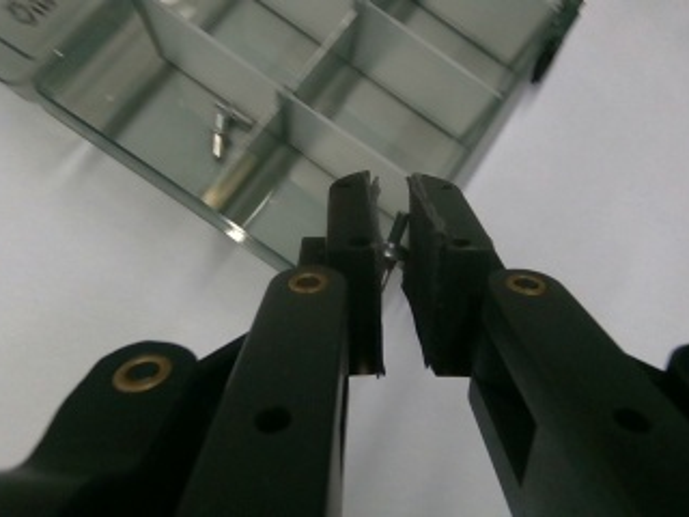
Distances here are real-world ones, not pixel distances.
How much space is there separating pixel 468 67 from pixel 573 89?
2.18 inches

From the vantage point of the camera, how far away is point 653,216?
0.725 ft

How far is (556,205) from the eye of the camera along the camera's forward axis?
0.704ft

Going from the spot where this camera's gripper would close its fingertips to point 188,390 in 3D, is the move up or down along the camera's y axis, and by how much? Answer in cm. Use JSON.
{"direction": "down", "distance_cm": 2.2}

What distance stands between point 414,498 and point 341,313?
0.143 m

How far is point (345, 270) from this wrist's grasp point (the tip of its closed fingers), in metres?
0.023

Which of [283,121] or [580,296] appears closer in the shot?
[283,121]

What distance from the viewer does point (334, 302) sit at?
0.076 m

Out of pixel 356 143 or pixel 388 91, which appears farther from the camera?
pixel 388 91

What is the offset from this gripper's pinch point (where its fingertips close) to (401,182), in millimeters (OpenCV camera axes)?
(12, -23, 63)

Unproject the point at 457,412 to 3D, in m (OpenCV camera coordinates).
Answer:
(0.047, 0.064, 0.192)

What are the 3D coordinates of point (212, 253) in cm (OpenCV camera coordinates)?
(-5.3, -0.2, 19.2)

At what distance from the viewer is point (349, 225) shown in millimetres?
95

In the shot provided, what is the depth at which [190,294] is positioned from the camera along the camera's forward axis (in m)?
0.188

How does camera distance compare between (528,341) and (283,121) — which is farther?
(283,121)

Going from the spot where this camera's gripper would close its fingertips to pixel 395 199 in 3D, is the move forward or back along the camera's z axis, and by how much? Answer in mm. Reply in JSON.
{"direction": "forward", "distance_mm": 78}

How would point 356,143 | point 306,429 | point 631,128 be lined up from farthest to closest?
point 631,128
point 356,143
point 306,429

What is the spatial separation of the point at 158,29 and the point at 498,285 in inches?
6.61

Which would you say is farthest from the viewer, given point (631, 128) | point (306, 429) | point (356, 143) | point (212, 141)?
point (631, 128)

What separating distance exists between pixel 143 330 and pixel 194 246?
1.49 inches

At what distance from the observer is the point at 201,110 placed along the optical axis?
0.201m

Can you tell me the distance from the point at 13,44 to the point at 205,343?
0.432ft

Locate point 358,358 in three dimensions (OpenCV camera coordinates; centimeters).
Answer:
(0.3, 1.9, 9.1)

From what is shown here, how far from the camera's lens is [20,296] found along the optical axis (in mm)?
180

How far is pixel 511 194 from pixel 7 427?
22.1cm

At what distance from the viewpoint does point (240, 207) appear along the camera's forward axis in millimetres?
196

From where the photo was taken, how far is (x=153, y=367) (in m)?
0.067
